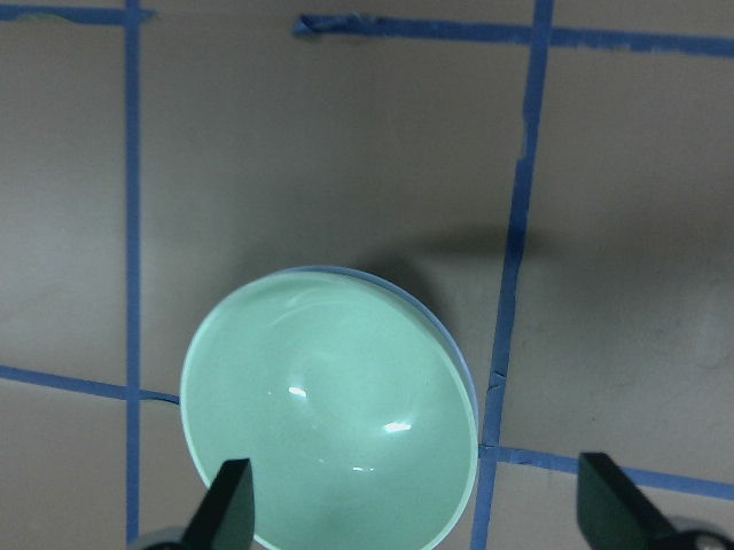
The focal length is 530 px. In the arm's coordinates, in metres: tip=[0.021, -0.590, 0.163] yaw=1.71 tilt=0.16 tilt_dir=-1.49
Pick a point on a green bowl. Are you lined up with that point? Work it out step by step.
Green bowl: pixel (325, 377)
Going straight down, the gripper lands at: (435, 343)
Error right in the picture ≈ -0.067 m
Error up in the picture ≈ -0.020 m
Picture right, in the arm's axes = (cos(yaw), sin(yaw)) = (cos(1.71), sin(1.71)) = (-0.139, 0.990)
Picture up, in the arm's axes = (-sin(yaw), cos(yaw)) = (-0.990, -0.139)
Move = error right * picture right + error up * picture up = -0.067 * (-0.139, 0.990) + (-0.020) * (-0.990, -0.139) = (0.029, -0.064) m
New position = tip + move = (0.021, -0.590) + (0.029, -0.064) = (0.050, -0.654) m
Length of the move = sqrt(0.029^2 + (-0.064)^2) = 0.070 m
Lined up (within 0.02 m)? 0.070 >= 0.02, so no
